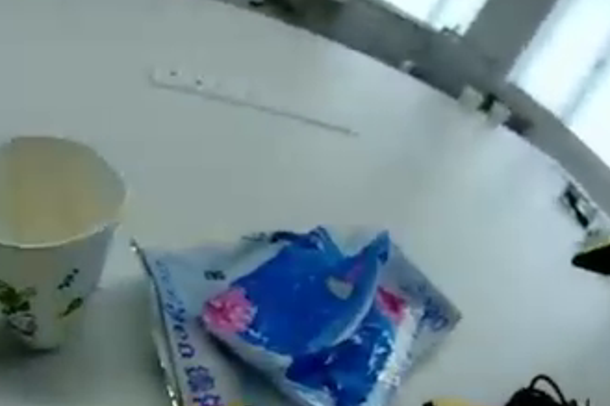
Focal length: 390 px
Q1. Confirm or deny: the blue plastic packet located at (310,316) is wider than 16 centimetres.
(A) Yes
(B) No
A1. (B)

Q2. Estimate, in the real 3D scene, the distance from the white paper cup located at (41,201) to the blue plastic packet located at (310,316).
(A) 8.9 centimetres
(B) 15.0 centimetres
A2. (B)

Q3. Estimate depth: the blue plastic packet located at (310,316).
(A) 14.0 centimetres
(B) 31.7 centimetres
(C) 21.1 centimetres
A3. (C)

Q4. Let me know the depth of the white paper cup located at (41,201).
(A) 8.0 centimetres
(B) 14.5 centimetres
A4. (B)

